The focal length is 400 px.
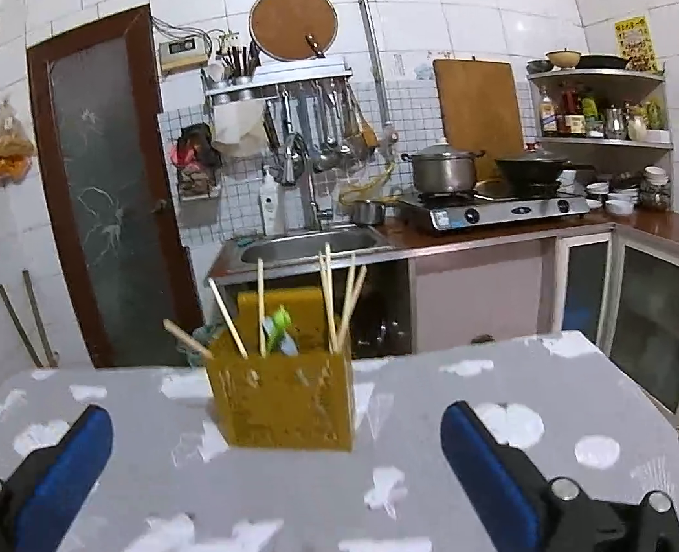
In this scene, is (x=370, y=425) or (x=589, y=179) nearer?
(x=370, y=425)

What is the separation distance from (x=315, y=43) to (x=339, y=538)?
1682 millimetres

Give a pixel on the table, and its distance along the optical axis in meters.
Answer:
(446, 510), 0.315 meters

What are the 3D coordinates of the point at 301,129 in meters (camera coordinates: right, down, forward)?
(-0.140, -0.587, 1.526)

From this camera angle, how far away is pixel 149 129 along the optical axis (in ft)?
4.825

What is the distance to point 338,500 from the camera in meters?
0.343

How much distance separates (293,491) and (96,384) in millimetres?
415

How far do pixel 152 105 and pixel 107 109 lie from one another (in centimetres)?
22.0

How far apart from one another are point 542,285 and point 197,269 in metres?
1.427

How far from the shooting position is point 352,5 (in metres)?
1.459

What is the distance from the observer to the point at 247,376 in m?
0.397

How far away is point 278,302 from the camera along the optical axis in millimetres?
449

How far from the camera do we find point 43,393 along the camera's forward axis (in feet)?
1.716

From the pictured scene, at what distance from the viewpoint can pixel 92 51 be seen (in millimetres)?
1327

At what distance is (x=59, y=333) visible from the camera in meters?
1.634

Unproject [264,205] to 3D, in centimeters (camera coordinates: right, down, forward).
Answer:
(-30.1, -29.0, 158.5)

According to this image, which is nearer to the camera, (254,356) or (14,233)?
(254,356)

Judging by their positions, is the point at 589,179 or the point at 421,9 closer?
the point at 421,9
